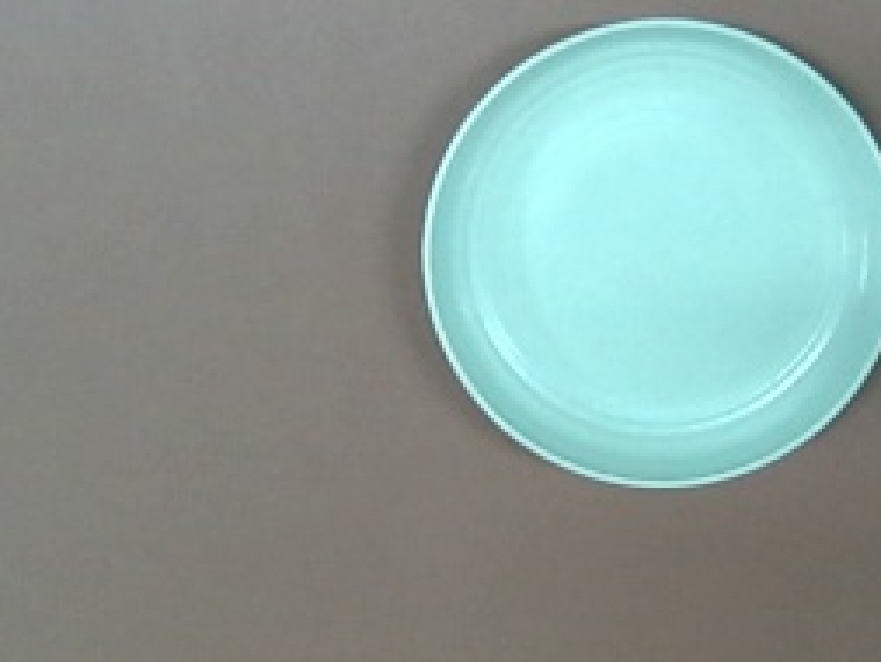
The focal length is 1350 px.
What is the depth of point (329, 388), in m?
0.599
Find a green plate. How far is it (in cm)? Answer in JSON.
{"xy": [663, 207], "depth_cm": 57.9}
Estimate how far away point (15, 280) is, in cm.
58.7
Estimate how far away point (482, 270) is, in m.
0.580
